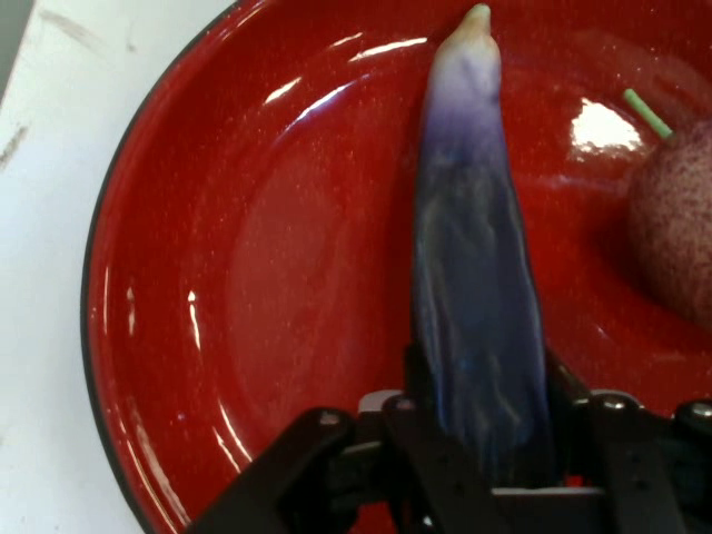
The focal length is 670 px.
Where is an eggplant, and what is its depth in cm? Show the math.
Position in the image: (475, 305)
Edge pixels: (414, 259), (525, 243)
Size in pixels = √((525 − 414)² + (259 − 243)²) = 112 px
True size ≈ 3.0 cm
Distance from the camera = focal length × true size / size in pixels = 670 × 3.0 / 112 = 17.9 cm
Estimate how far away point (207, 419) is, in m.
0.217
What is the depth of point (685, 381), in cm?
21.7
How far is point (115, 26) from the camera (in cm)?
27.1
